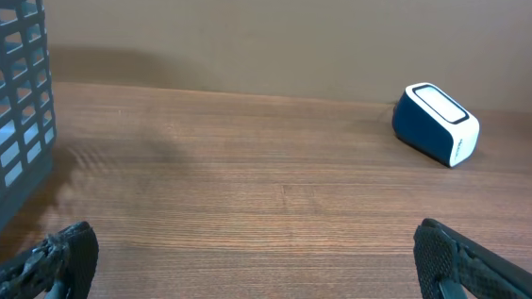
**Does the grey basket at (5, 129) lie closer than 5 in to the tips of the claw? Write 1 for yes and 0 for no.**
0

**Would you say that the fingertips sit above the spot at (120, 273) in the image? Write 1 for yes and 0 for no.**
1

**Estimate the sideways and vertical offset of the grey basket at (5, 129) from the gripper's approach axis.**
left: 8.7 in, down: 1.8 in

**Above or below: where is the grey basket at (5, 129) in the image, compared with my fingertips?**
above

